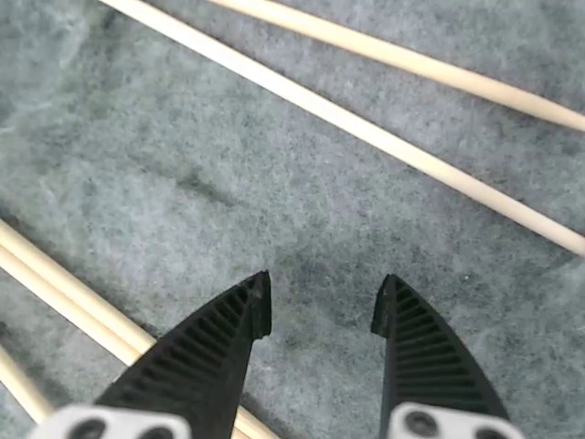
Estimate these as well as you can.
Give me the range from the camera to the spot at pixel (184,58).
(1) 216 millimetres
(2) 51 millimetres
(3) 82 millimetres
(4) 133 millimetres
-> (4)
Let me know the depth of the spot at pixel (525,189).
(1) 628 millimetres
(2) 290 millimetres
(3) 134 millimetres
-> (3)
depth of the spot at pixel (126,236)
(1) 134 millimetres
(2) 244 millimetres
-> (1)
